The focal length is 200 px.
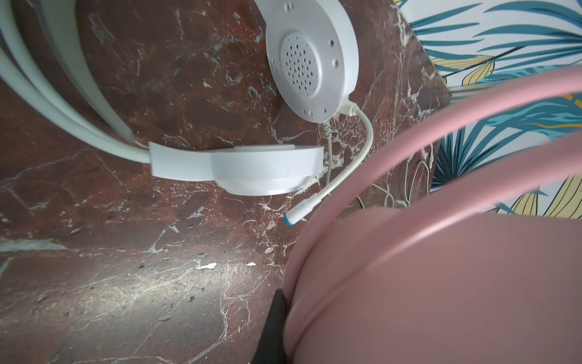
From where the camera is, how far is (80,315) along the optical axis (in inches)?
6.09

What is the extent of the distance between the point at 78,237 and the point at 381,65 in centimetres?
44.0

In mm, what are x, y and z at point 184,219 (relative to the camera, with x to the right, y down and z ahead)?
(-99, 33, 191)

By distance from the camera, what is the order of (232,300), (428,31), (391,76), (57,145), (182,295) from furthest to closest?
(428,31) > (391,76) > (232,300) > (182,295) > (57,145)

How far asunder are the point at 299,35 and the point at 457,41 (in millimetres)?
511

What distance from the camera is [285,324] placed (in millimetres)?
69

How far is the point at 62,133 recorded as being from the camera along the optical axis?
0.13m

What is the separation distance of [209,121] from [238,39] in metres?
0.08

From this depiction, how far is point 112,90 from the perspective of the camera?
0.14 metres

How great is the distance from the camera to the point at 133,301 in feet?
0.58

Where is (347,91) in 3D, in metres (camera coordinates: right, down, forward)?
(0.047, -0.069, 0.167)

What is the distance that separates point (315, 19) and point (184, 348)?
1.009 ft

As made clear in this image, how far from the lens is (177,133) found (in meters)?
0.17

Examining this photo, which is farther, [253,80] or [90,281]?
[253,80]

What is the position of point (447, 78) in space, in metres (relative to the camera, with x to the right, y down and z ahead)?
(0.470, -0.290, 0.611)

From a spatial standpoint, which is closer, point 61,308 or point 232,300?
point 61,308

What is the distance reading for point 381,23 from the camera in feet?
1.10

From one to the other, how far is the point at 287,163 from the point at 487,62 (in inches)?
26.65

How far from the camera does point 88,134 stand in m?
0.11

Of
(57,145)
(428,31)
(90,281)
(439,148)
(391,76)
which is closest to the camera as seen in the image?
(57,145)

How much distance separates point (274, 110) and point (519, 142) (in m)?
0.72

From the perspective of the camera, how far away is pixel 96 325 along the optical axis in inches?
6.37

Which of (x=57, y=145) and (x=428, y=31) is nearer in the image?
(x=57, y=145)
